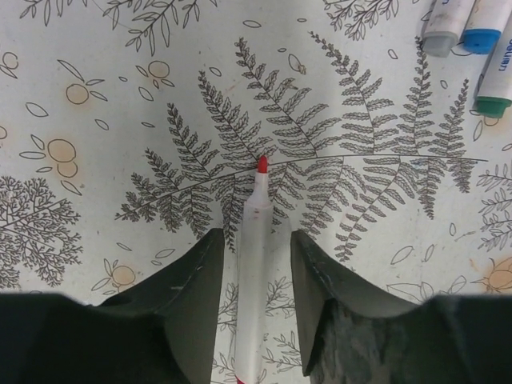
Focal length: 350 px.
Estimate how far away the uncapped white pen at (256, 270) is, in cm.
15.8
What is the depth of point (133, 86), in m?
0.14
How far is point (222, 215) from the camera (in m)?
0.15
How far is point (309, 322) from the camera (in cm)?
9.8
